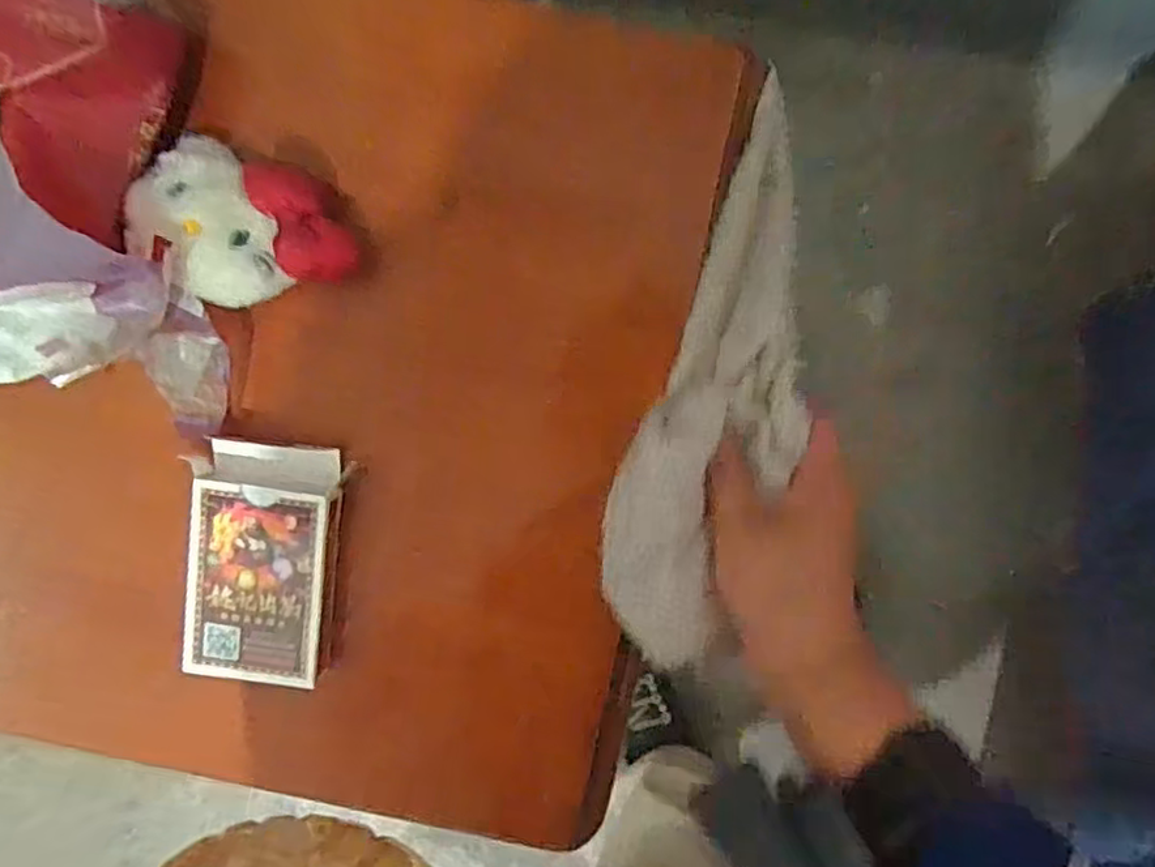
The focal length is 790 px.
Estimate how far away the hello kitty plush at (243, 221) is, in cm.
32.3
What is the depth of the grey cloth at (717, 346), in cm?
32.8
